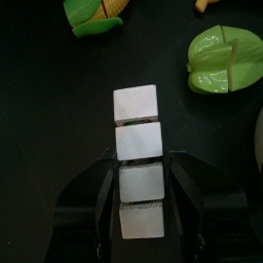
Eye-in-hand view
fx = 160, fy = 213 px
### What's the camera depth reading for the roll near (142, 183) in meters? Answer in a sentence.
The roll near (142, 183) sits about 0.123 meters away.

### Next, the distance between the spot at (252, 120) and the roll near (142, 183). (in meters) Tell me briefly.
Around 0.117 meters.

### distance camera the spot at (97, 118)
(in meters) Answer in a sentence.
That's 0.169 meters.

### If I'm looking through this camera, how far away is the spot at (154, 195) in meters? Answer in a sentence.
I'd say 0.122 meters.

### Which one is closer to the lens, the spot at (90, 201) or the spot at (159, 20), in this image? Answer in a sentence.
The spot at (90, 201) is nearer the lens.

### What's the straight distance from the spot at (42, 95) over to the spot at (97, 118) in meters? Tell me briefly.
Straight line: 0.068 meters.

### Seen from the camera, which is farther off, the spot at (0, 172) or the spot at (252, 120)? Tell me briefly.
The spot at (0, 172), by depth.

### How far is the spot at (154, 195) from the spot at (90, 201) in meters? Tell me briefly.
About 0.063 meters apart.

